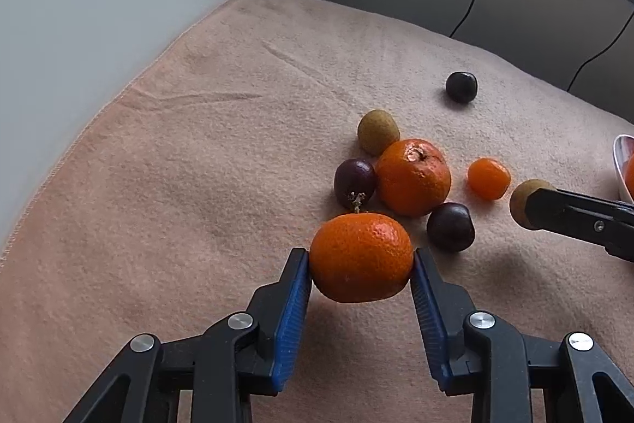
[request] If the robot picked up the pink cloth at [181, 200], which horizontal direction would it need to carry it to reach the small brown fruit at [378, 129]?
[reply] right
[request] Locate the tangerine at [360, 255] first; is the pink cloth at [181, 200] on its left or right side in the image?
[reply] left
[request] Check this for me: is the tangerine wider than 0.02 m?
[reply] yes
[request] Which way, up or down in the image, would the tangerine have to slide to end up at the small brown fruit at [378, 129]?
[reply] up
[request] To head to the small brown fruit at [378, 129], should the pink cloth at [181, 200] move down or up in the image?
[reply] up
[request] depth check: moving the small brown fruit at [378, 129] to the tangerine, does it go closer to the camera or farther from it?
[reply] closer
